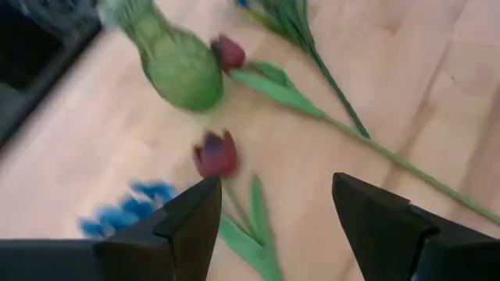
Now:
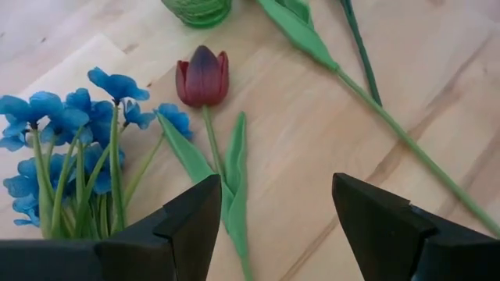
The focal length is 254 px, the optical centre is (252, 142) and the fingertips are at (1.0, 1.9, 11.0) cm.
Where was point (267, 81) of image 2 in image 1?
[268, 141]
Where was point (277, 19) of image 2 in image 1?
[262, 89]
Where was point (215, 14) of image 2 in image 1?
[212, 100]
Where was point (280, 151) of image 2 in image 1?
[293, 199]
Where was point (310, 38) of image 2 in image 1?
[293, 96]
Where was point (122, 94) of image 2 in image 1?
[156, 191]
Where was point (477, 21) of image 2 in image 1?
[434, 35]
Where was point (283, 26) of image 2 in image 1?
[268, 93]
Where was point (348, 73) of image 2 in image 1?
[333, 117]
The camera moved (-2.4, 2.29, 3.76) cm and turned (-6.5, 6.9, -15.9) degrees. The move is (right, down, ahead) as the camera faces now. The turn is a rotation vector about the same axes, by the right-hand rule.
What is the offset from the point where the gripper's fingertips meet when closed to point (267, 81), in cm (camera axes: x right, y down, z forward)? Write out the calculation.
Match in image 1: (268, 141)
Lens distortion: small
With the camera's turn undone = (268, 141) rotated by (6.5, -6.9, 15.9) degrees = (241, 113)
Parallax in y = 113 - 81 = 32 px
Pixels from centre = 113 - 142 = -29 px
Depth = (focal length * move down - pixels from centre * move ahead) / parallax = (254 * 2.29 - (-29) * 3.76) / 32 = (581.66 - (-109.04)) / 32 = 690.7 / 32 = 21.6 cm
Right of the camera = (x - centre x) * depth / focal length = (267 - 252) * 21.6 / 254 = 1.3 cm
Down from the camera = (y - centre y) * depth / focal length = (81 - 142) * 21.6 / 254 = -5.2 cm
Offset = (right, down, depth) - fingertips = (1.3, -5.2, 21.6) - (1.0, 1.9, 11.0) = (0.3, -7.1, 10.6) cm
Between the fingers? no
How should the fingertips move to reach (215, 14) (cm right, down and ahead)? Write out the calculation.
Match in image 1: (212, 100)
Lens distortion: small
With the camera's turn undone = (212, 100) rotated by (6.5, -6.9, 15.9) degrees = (197, 54)
Parallax in y = 54 - 14 = 40 px
Pixels from centre = 54 - 142 = -88 px
Depth = (focal length * move down - pixels from centre * move ahead) / parallax = (254 * 2.29 - (-88) * 3.76) / 40 = (581.66 - (-330.88)) / 40 = 912.54 / 40 = 22.8 cm
Right of the camera = (x - centre x) * depth / focal length = (215 - 252) * 22.8 / 254 = -3.3 cm
Down from the camera = (y - centre y) * depth / focal length = (14 - 142) * 22.8 / 254 = -11.5 cm
Offset = (right, down, depth) - fingertips = (-3.3, -11.5, 22.8) - (1.0, 1.9, 11.0) = (-4.3, -13.4, 11.8) cm
Between the fingers? no
